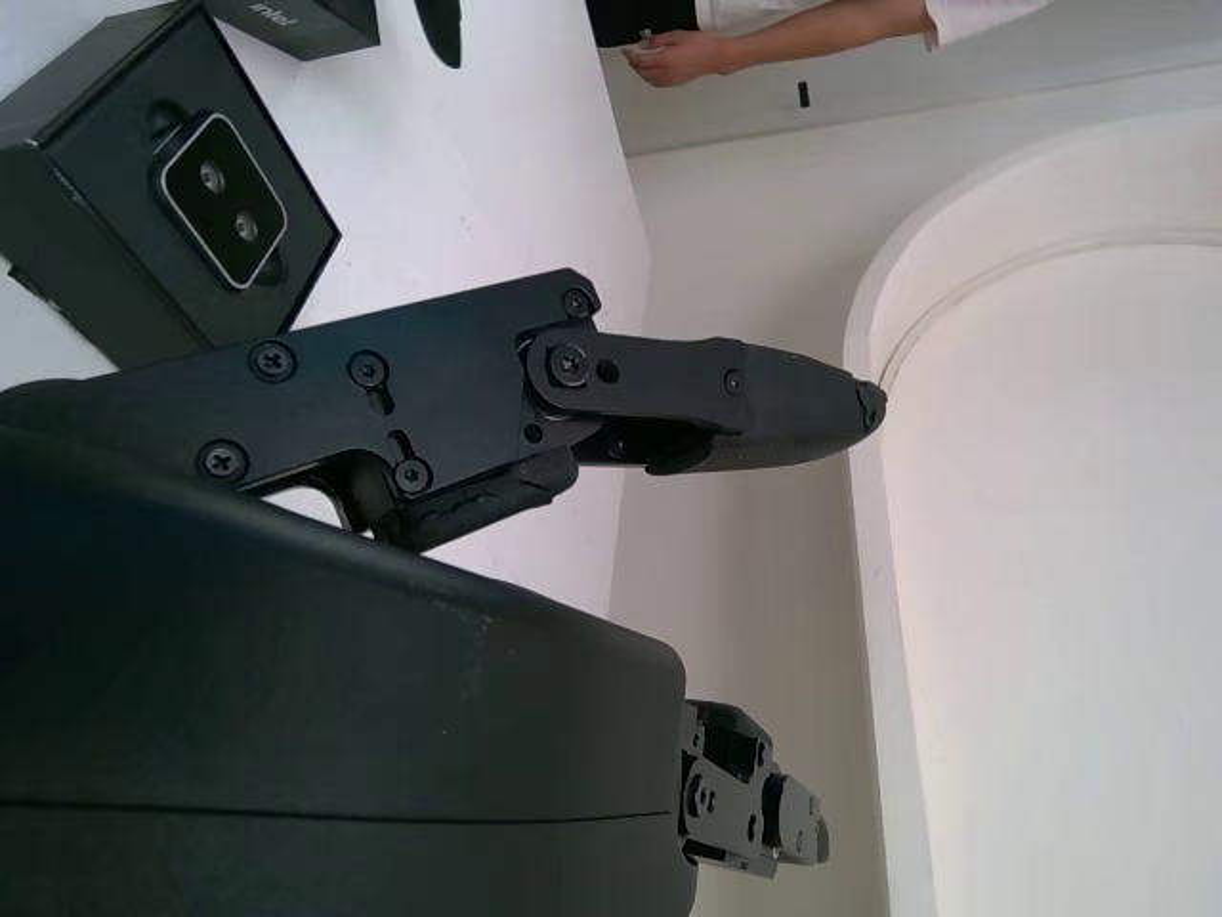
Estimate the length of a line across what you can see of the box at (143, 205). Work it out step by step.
Actual size ≈ 9.1 cm
Edges: (20, 280), (275, 126)
Size in the image = sqrt((275 - 20)^2 + (280 - 126)^2) = 298 px
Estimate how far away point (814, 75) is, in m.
1.10
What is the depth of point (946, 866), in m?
0.52
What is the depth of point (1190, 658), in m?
0.55
